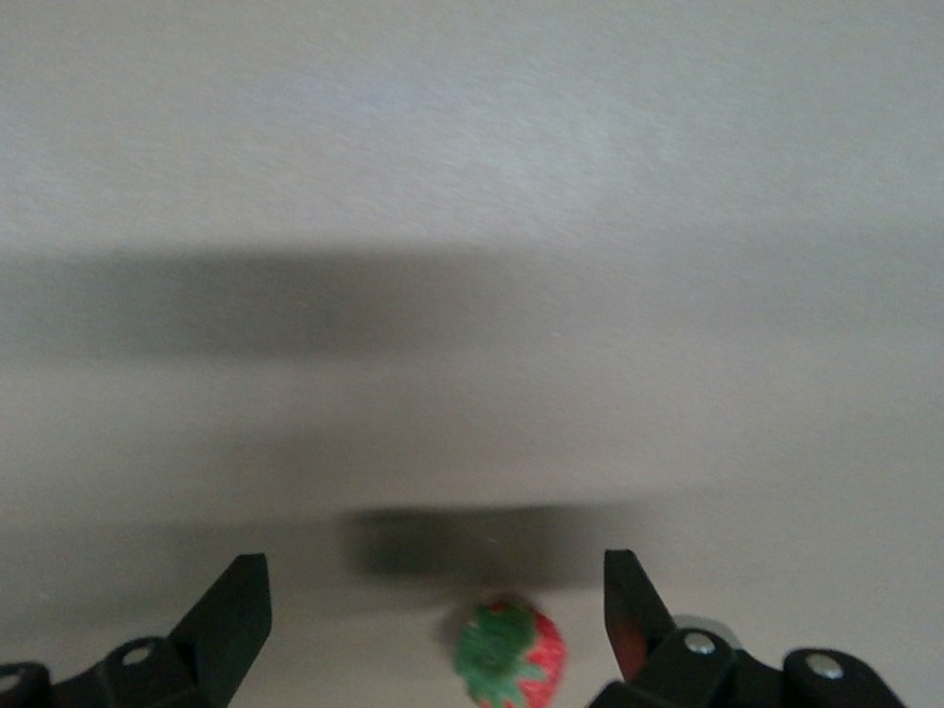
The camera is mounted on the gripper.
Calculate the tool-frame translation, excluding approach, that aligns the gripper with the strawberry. Right 2.0cm, down 2.2cm
